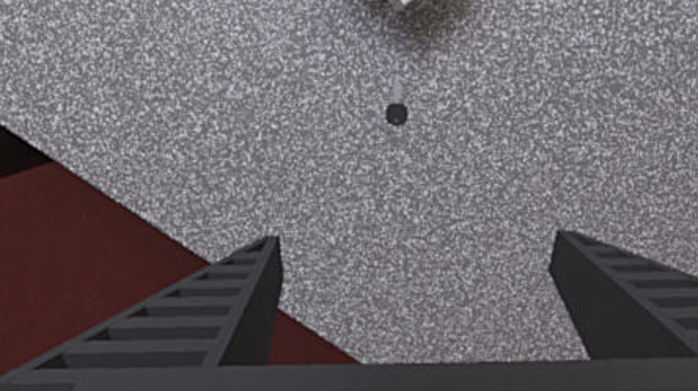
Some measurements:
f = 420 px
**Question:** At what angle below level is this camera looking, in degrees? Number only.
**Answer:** 73

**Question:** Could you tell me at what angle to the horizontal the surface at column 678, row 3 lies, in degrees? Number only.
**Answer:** 0

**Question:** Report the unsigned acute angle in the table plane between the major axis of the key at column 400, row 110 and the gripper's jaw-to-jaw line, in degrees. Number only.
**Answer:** 89

